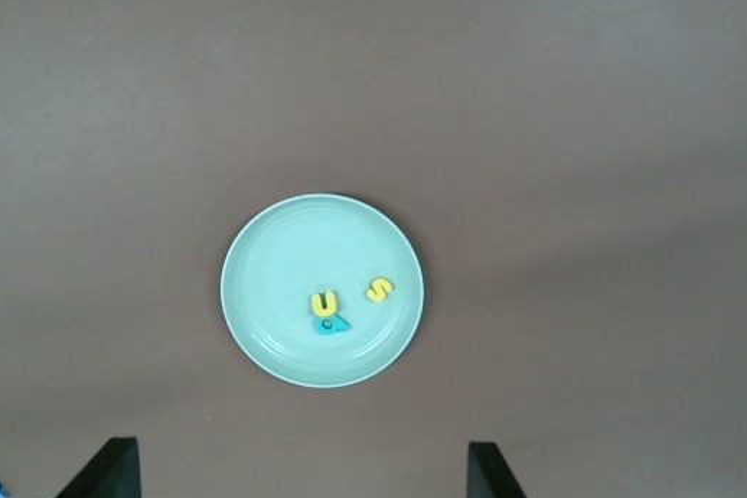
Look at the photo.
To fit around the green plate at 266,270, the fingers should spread 199mm.
